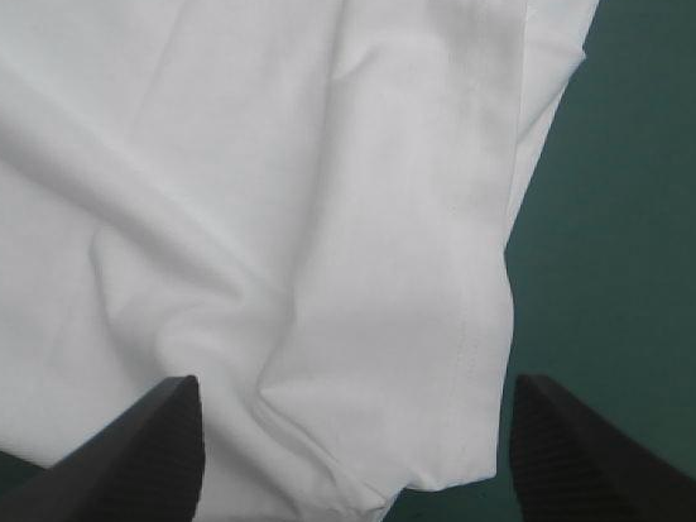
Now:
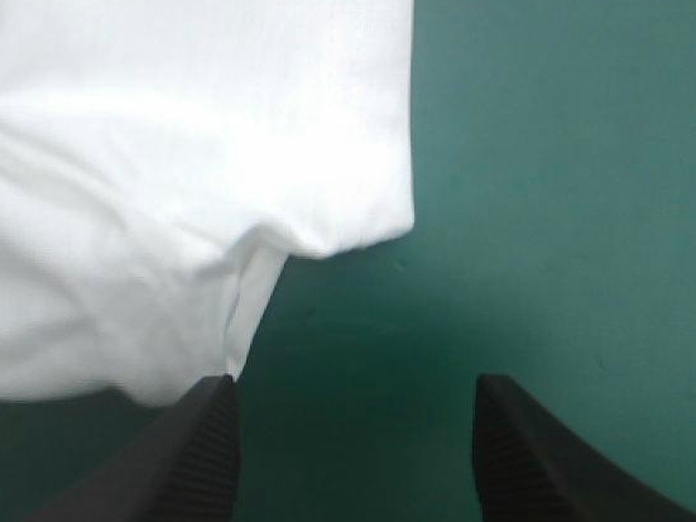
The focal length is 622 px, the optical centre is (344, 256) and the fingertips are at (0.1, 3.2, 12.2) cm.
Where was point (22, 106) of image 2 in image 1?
[282, 396]
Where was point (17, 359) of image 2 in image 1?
out of view
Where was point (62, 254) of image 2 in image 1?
[296, 488]
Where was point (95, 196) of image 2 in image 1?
[318, 458]
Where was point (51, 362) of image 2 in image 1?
out of view
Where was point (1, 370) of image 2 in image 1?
out of view
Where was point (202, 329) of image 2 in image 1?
out of view
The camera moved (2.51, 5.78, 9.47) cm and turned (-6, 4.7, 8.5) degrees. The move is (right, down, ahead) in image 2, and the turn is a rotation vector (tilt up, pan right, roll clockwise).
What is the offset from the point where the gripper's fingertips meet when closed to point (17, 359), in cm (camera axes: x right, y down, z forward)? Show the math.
Match in image 1: out of view, so can't triangulate
Depth ≈ 14.0 cm
Right of the camera = (x - centre x) × depth / focal length = (17 - 344) × 14.0 / 622 = -7.4 cm
Down from the camera = (y - centre y) × depth / focal length = (359 - 256) × 14.0 / 622 = 2.3 cm
Offset = (right, down, depth) - fingertips = (-7.4, 2.3, 14.0) - (0.1, 3.2, 12.2) = (-7.5, -0.9, 1.8) cm
Between the fingers? no
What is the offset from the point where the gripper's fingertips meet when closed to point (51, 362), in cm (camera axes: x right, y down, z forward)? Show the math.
Match in image 1: out of view, so can't triangulate
Depth ≈ 13.9 cm
Right of the camera = (x - centre x) × depth / focal length = (51 - 344) × 13.9 / 622 = -6.5 cm
Down from the camera = (y - centre y) × depth / focal length = (362 - 256) × 13.9 / 622 = 2.4 cm
Offset = (right, down, depth) - fingertips = (-6.5, 2.4, 13.9) - (0.1, 3.2, 12.2) = (-6.6, -0.8, 1.7) cm
Between the fingers? no
